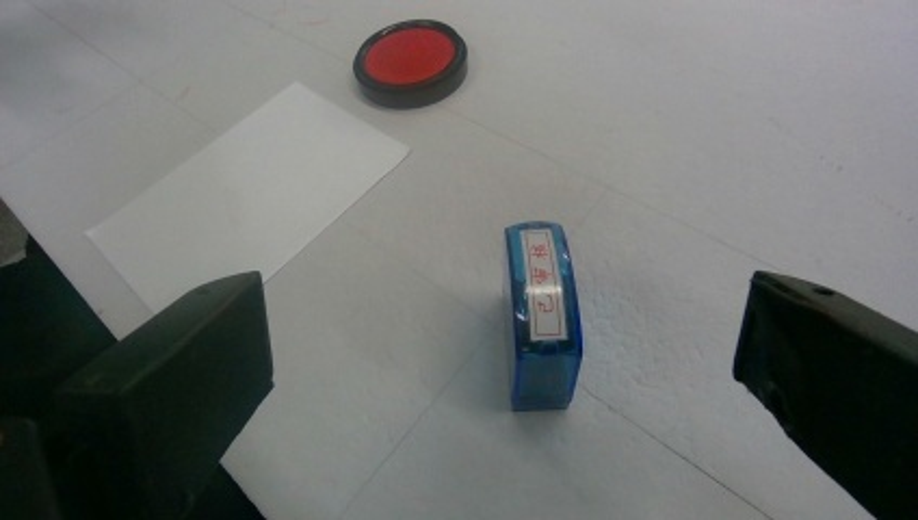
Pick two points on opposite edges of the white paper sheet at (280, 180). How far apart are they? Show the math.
True size ≈ 14.7 cm
Opposite edges: (133, 287), (363, 121)
Size in pixels = sqrt((363 - 133)^2 + (287 - 121)^2) = 284 px
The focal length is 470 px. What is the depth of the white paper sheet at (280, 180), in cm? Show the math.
Depth = focal length * true size / size in pixels = 470 * 14.7 / 284 = 24.3 cm
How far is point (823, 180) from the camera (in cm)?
21.8
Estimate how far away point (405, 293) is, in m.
0.210
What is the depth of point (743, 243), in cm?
20.5
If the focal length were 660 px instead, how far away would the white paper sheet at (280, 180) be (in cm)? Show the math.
Depth = focal length * true size / size in pixels = 660 * 14.7 / 284 = 34.2 cm
